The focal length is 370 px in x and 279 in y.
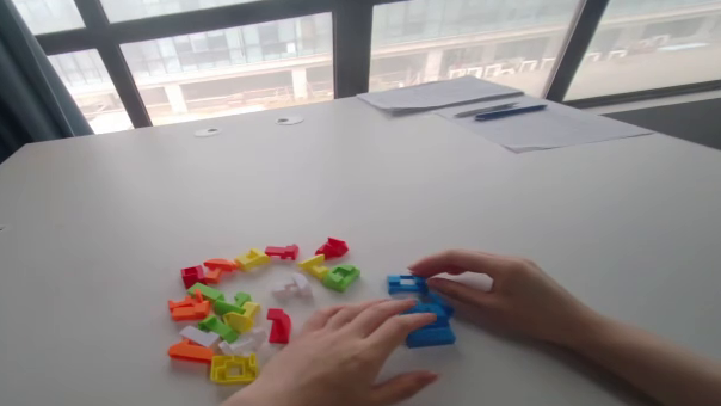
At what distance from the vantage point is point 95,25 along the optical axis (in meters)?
1.04

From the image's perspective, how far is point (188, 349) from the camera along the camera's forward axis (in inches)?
11.09

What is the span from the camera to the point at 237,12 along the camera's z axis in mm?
1209

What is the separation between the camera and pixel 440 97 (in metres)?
0.97

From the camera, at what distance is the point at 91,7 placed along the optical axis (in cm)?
101.6

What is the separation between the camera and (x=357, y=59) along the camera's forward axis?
1378mm

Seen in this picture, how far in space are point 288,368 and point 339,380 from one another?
0.04m

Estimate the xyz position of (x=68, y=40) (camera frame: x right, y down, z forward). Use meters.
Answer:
(-0.896, -0.688, 1.021)

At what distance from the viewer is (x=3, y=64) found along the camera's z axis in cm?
84.2

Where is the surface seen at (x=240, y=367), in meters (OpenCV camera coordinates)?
(-0.095, 0.181, 0.281)

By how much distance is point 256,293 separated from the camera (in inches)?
14.54

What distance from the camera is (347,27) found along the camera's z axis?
51.16 inches

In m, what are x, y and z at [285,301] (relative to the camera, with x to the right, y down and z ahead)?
(-0.074, 0.132, 0.361)
